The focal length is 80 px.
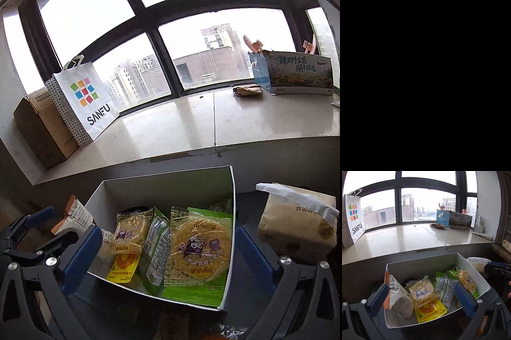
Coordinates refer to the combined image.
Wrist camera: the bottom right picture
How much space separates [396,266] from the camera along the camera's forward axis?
0.862 ft

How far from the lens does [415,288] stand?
22.9 centimetres

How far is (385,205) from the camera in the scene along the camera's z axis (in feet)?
1.97

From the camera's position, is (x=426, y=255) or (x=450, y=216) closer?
(x=426, y=255)

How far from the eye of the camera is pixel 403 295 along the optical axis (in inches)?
5.57

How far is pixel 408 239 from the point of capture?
0.40 metres

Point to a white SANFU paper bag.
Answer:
(352,219)

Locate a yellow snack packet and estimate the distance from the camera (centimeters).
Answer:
[430,312], 18.4 centimeters

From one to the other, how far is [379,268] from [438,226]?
52.0 cm

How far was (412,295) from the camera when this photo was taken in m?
0.21

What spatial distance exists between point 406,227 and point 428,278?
52.0cm

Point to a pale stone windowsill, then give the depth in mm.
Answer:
(400, 238), 415 mm

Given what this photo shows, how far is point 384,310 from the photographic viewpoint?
12.0cm

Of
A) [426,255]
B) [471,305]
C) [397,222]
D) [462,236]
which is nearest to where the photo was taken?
[471,305]

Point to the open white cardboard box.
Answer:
(481,279)

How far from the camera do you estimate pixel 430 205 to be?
0.76 m

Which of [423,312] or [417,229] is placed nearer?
[423,312]

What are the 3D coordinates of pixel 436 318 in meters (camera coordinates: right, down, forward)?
(0.030, 0.171, 0.167)

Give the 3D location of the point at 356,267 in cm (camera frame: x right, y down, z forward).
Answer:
(-30.2, 4.7, 24.1)

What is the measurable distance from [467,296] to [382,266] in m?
0.31

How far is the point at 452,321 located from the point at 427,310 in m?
0.10
